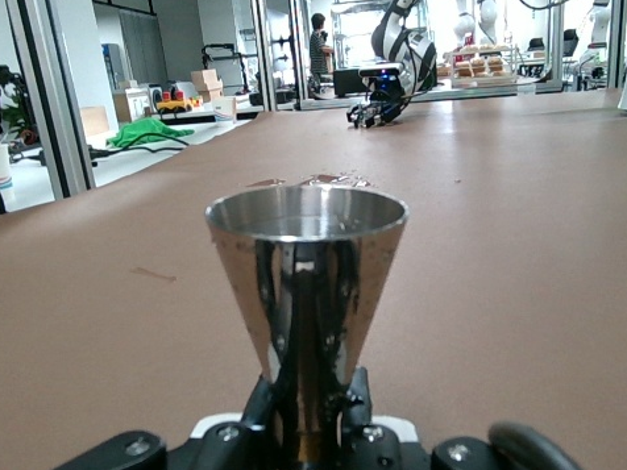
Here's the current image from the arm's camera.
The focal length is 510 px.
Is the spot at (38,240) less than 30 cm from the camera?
no
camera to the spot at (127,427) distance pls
24.1 cm
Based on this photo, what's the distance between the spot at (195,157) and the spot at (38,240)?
49.8 cm
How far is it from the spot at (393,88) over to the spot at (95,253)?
93.5 cm
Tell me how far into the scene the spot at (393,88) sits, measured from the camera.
124.4 cm
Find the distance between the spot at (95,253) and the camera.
48.8 cm
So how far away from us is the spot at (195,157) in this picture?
100.9 cm
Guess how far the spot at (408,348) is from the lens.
27.8 cm
